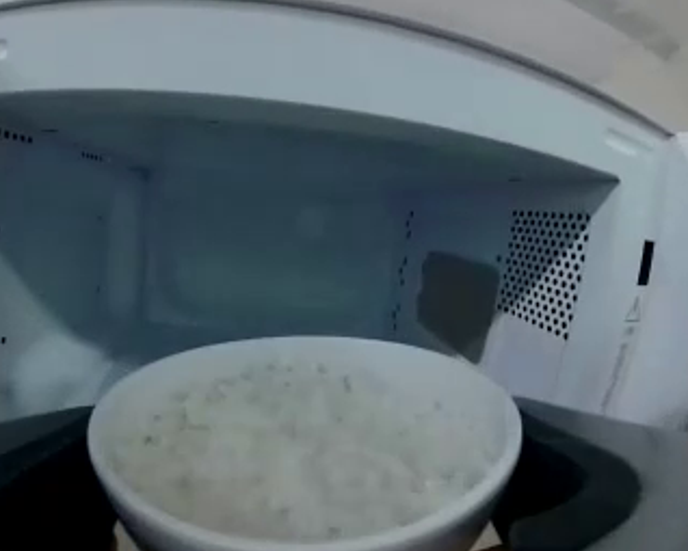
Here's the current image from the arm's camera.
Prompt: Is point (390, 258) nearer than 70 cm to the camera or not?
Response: Yes.

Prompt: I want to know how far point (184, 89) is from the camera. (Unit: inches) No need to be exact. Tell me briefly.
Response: In this image, the depth of point (184, 89) is roughly 3 in.

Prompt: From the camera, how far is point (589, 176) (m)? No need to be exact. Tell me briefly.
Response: The estimated depth of point (589, 176) from the camera is 0.13 m.

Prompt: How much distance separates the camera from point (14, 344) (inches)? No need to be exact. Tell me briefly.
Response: From where the picture was taken, point (14, 344) is about 5 in away.

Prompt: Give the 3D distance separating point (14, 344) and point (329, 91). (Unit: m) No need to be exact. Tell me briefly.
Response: The distance of point (14, 344) from point (329, 91) is about 0.20 m.

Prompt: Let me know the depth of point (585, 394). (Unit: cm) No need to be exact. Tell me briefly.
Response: Point (585, 394) sits 14 cm from the camera.

